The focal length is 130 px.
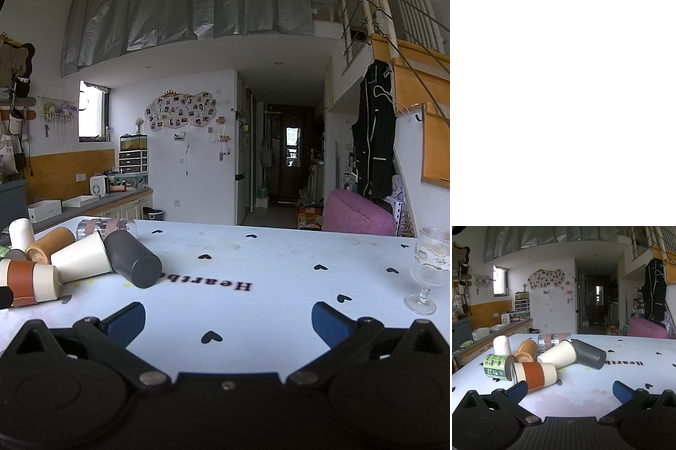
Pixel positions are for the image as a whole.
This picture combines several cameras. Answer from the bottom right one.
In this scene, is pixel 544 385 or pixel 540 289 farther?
pixel 540 289

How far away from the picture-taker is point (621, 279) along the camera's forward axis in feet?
8.157

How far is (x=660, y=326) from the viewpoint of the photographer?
34.89 inches

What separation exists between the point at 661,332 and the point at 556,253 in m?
2.417

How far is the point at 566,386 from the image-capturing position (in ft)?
1.018

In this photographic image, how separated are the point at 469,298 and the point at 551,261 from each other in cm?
199.9

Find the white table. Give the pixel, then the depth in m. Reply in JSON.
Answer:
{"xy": [587, 400], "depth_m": 0.258}

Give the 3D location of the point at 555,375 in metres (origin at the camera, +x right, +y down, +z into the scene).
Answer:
(-0.022, 0.089, 0.300)

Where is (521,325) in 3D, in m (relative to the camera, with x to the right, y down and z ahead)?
(-0.906, -0.269, 2.630)

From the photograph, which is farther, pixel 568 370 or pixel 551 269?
pixel 551 269

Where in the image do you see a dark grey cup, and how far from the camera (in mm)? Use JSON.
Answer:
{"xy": [590, 356], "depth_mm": 372}

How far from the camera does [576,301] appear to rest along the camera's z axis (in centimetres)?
298.9

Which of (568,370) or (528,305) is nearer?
(568,370)

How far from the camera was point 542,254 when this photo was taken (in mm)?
2243

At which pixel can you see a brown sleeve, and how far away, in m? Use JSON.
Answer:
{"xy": [534, 376], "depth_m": 0.268}

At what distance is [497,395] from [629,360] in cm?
44.9

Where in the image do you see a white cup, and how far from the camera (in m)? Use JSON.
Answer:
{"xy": [502, 345], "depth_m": 0.400}

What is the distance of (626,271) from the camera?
195.9 cm

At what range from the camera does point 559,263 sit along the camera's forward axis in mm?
2705

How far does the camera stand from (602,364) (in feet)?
1.250

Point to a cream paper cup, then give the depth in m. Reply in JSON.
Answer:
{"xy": [557, 354], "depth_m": 0.374}

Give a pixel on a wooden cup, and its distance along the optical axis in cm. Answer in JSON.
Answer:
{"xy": [525, 351], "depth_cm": 38.1}

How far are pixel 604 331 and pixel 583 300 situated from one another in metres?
1.461
